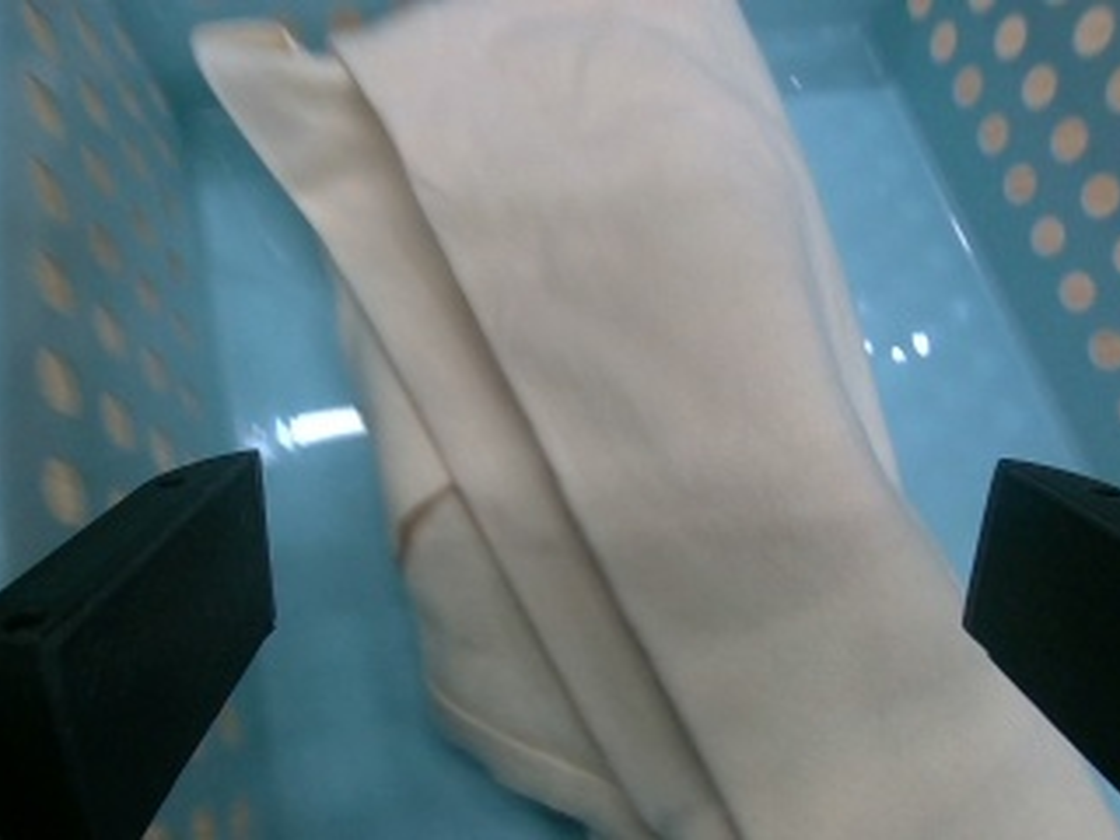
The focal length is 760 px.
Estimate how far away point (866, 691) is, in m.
0.115
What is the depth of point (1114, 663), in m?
0.073
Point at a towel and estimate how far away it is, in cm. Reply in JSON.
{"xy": [708, 673], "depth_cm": 11.7}
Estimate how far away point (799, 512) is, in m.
0.124
